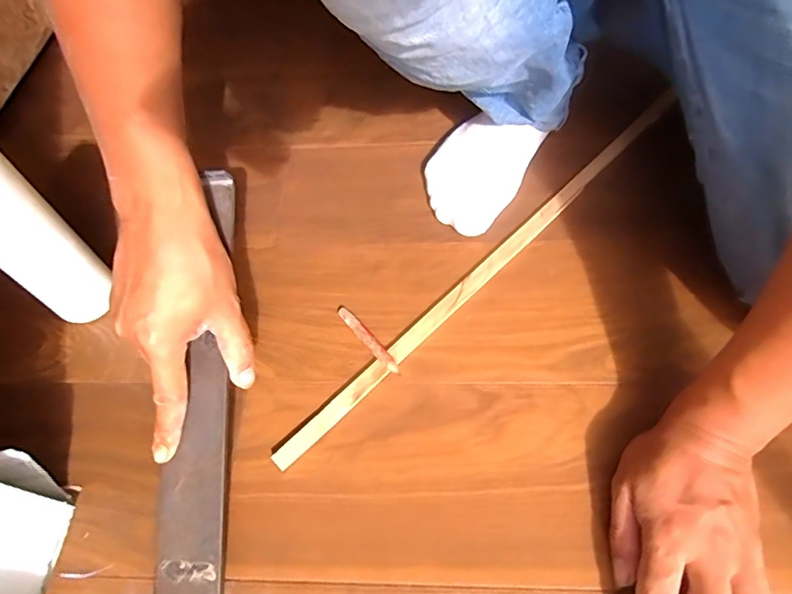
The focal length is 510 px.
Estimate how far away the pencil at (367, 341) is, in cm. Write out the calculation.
Edge pixels: (339, 306), (398, 373)
True size across the line of sight ~ 8.1 cm
Size in pixels = sqrt((398 - 339)**2 + (373 - 306)**2) = 89 px
Distance = focal length * true size / size in pixels = 510 * 8.1 / 89 = 46.4 cm
